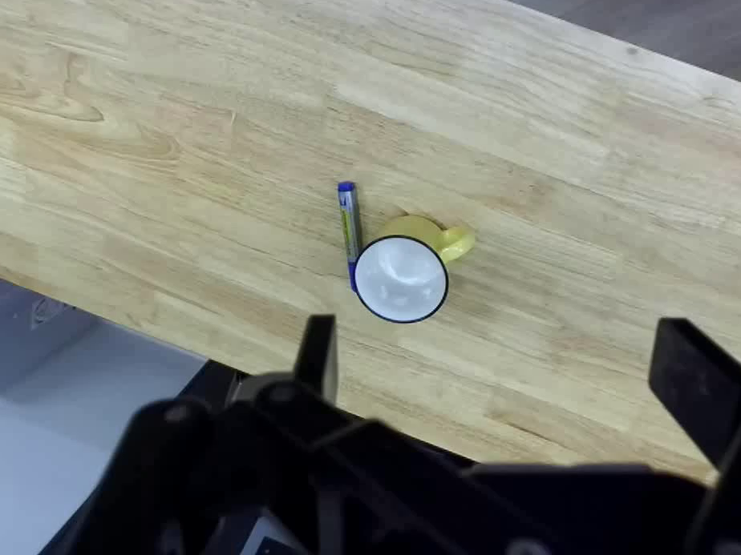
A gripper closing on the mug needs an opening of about 8.9 centimeters.
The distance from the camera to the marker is 63.0 centimeters.
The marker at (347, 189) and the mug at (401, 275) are 11.6 centimeters apart.
